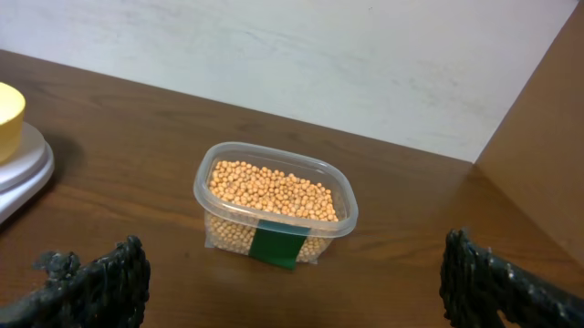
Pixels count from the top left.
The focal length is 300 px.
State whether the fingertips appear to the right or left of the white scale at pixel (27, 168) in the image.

Right.

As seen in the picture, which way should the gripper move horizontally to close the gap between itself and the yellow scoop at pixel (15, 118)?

Left.

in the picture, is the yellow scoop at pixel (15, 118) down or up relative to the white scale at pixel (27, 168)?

Up.

